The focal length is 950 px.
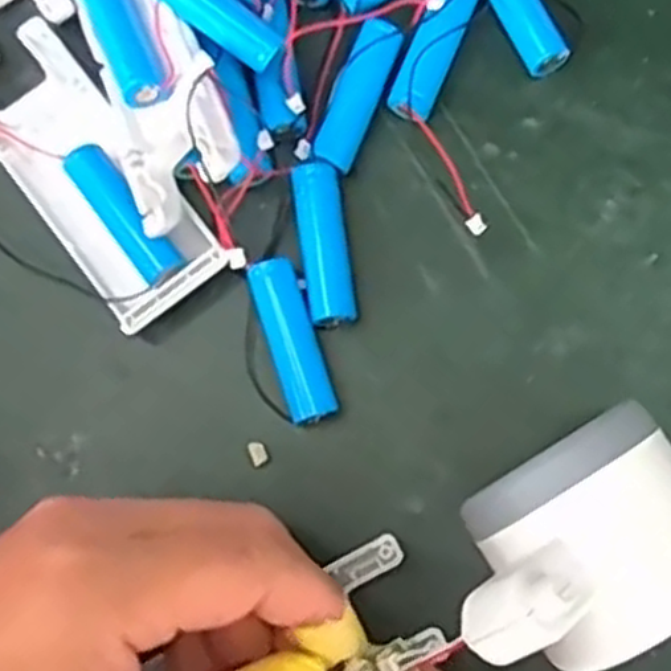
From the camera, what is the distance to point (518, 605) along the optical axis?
0.695ft

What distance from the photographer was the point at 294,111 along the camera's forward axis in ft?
0.992

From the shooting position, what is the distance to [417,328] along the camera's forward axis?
302 mm

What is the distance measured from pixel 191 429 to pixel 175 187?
76mm

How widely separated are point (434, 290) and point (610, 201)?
0.064 meters

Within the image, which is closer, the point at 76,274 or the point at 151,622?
the point at 151,622

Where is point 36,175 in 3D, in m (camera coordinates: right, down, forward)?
(-0.095, -0.052, 0.321)

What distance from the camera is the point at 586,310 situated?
0.970 feet

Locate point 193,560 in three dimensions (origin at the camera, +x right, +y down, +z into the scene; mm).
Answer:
(-32, 52, 224)

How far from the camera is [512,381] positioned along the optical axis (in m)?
0.295

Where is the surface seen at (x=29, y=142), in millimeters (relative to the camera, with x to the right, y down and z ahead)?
(-98, -63, 326)

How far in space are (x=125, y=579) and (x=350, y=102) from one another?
16.4 centimetres

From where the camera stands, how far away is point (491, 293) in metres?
0.299

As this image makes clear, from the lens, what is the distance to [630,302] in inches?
11.60

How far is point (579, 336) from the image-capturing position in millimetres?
295

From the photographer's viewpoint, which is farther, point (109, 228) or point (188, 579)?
point (109, 228)

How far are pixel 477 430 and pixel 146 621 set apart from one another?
11.8cm

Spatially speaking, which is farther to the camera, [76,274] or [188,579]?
[76,274]

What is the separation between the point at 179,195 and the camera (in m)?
0.303

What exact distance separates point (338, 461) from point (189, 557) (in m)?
0.082

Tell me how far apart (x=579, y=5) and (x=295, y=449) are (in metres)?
0.174
